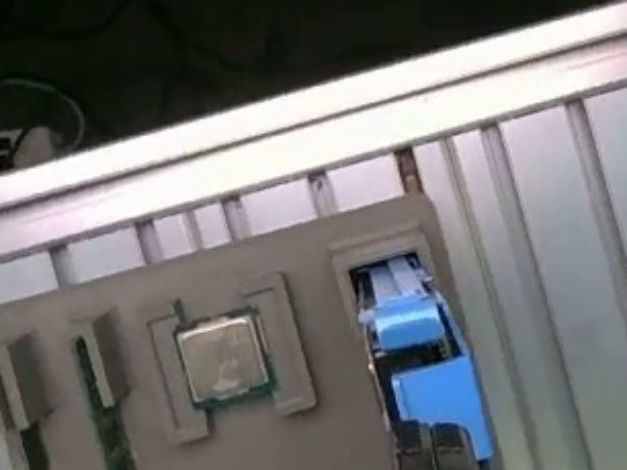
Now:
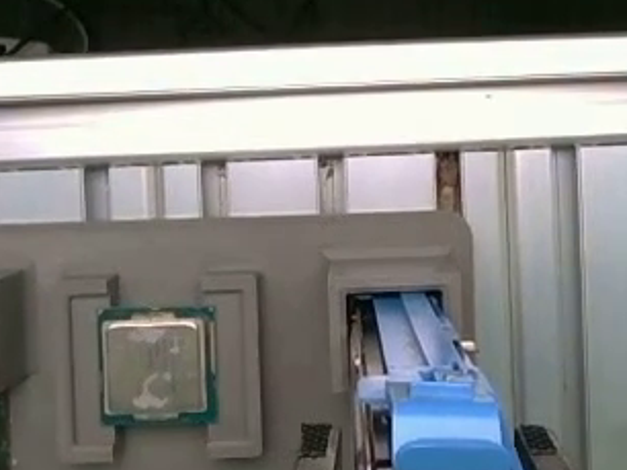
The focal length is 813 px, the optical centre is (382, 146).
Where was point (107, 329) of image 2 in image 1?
[181, 339]
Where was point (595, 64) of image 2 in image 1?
[497, 57]
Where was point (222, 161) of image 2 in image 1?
[235, 196]
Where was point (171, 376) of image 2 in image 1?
[237, 362]
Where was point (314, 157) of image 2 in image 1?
[304, 177]
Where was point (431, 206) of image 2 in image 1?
[399, 192]
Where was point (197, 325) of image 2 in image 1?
[247, 320]
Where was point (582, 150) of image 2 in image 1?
[503, 124]
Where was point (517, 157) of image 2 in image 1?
[455, 141]
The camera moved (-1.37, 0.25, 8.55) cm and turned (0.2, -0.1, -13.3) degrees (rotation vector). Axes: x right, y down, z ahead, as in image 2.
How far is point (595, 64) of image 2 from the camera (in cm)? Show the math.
In image 1: (497, 57)
Lens distortion: small
With the camera's turn undone = (497, 57) rotated by (-0.2, 0.1, 13.3) degrees = (515, 89)
Parallax in x = 515 - 595 = -80 px
Pixels from centre = 515 - 382 = 133 px
Depth = (focal length × move right - pixels from centre × move ahead) / parallax = (813 × (-1.37) - 133 × 8.55) / (-80) = (-1113.81 - 1137.15) / (-80) = -2250.96 / (-80) = 28.1 cm
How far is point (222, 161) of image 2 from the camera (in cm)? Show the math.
In image 1: (235, 196)
Lens distortion: small
With the camera's turn undone = (235, 196) rotated by (-0.2, 0.1, 13.3) degrees = (229, 164)
Parallax in x = 229 - 222 = 7 px, too small to triangulate
Depth ≈ 27.8 cm
